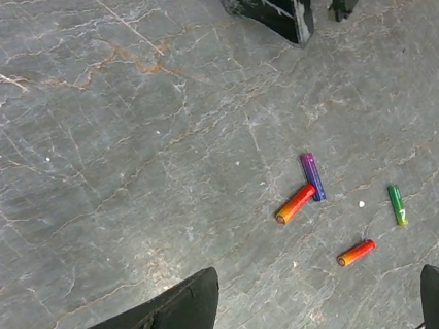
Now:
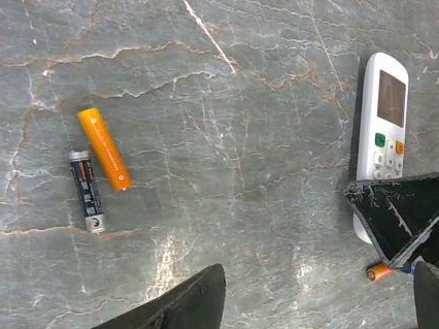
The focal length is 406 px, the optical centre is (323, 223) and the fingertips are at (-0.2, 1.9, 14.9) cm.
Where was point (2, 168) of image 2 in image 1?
out of view
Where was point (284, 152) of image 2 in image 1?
[128, 144]
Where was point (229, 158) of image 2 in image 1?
[69, 177]
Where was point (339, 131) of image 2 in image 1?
[180, 97]
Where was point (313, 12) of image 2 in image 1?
out of view
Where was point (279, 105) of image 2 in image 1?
[98, 101]
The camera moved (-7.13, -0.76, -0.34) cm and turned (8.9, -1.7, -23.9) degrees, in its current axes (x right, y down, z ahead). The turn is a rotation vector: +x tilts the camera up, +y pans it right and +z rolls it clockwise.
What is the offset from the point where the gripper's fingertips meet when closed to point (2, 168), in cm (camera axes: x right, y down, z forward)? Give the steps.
Same point in image 1: out of view, so can't triangulate
Estimated depth ~ 19.0 cm
Right of the camera ~ -15.3 cm
Down from the camera ~ -2.6 cm
From the fingertips = (right, down, depth) - fingertips = (-15.3, -2.6, 19.0) - (-0.2, 1.9, 14.9) = (-15.1, -4.5, 4.1) cm
Between the fingers? no
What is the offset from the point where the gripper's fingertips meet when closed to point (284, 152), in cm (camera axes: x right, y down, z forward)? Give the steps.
Same point in image 1: (128, 144)
Lens distortion: small
Corrected for the turn = (128, 144) rotated by (-8.9, 1.7, 23.9) degrees = (182, 141)
Parallax in x = 182 - 284 = -102 px
Pixels from centre = 182 - 323 = -141 px
Depth = (focal length * move right - pixels from centre * move ahead) / parallax = (406 * (-7.13) - (-141) * (-0.34)) / (-102) = (-2894.78 - 47.94) / (-102) = -2942.72 / (-102) = 28.9 cm
Right of the camera = (x - centre x) * depth / focal length = (284 - 323) * 28.9 / 406 = -2.8 cm
Down from the camera = (y - centre y) * depth / focal length = (152 - 223) * 28.9 / 406 = -5.1 cm
From the fingertips = (right, down, depth) - fingertips = (-2.8, -5.1, 28.9) - (-0.2, 1.9, 14.9) = (-2.6, -7.0, 14.0) cm
Between the fingers? no
